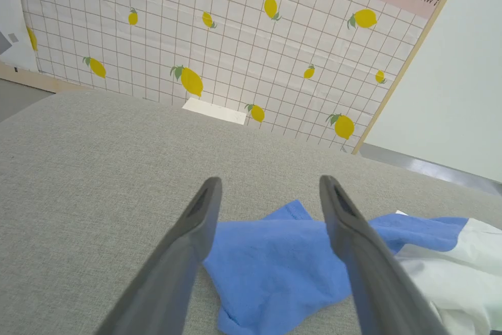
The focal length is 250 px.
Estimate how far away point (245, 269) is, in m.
0.20
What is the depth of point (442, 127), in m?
1.08
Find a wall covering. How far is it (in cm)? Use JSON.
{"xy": [290, 56], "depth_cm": 80.2}
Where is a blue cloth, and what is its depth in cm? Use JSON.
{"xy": [276, 269], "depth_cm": 20.0}
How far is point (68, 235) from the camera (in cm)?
20.6
